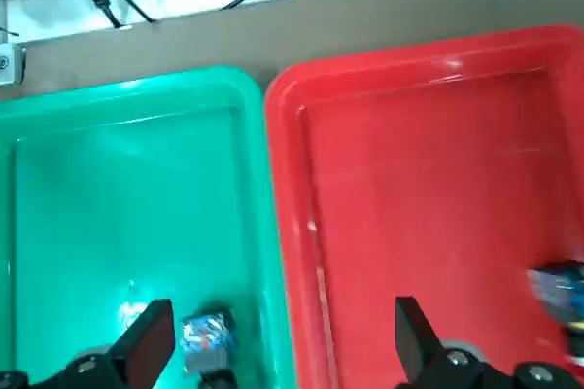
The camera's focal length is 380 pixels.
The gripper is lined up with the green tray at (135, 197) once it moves 142 mm to the left and 9 mm up.
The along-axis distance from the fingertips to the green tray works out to 170 mm.
